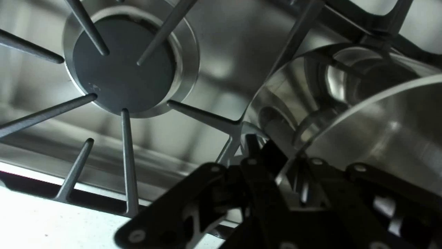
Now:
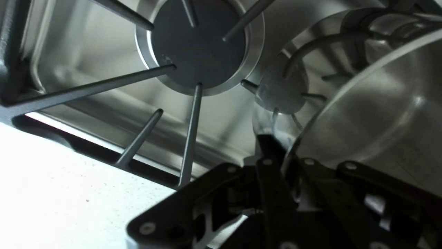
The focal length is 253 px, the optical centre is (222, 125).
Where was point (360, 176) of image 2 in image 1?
on the gripper
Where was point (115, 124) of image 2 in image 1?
[58, 156]
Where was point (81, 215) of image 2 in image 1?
out of view
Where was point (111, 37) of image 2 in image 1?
[41, 70]
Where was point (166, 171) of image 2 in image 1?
[115, 198]
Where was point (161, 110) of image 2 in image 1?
[91, 140]
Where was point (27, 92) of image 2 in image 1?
out of view
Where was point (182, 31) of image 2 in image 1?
[103, 58]
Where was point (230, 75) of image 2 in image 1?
[163, 95]
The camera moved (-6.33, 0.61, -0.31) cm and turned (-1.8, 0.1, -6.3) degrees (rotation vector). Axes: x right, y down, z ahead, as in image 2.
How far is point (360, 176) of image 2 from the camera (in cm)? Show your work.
Match in image 1: it moves with the camera, so can't triangulate
Estimated depth ~ 11.4 cm
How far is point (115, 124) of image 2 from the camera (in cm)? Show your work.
Match in image 1: (58, 156)
Lens distortion: small
Corrected for the turn = (58, 156) rotated by (1.8, -0.1, 6.3) degrees = (56, 130)
Disparity in x = 56 - 115 = -59 px
Pixels from centre = 56 - 222 = -166 px
Depth = (focal length * move right - pixels from centre * move ahead) / disparity = (253 * (-6.33) - (-166) * (-0.31)) / (-59) = (-1601.49 - 51.46) / (-59) = -1652.95 / (-59) = 28.0 cm
